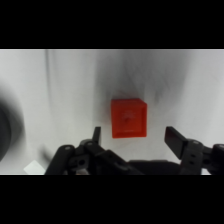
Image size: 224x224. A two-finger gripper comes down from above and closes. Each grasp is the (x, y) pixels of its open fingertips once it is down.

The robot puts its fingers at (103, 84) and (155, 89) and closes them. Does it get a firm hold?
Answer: No

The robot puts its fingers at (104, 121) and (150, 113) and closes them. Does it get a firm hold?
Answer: Yes

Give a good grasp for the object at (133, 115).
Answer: [[105, 117], [149, 115]]

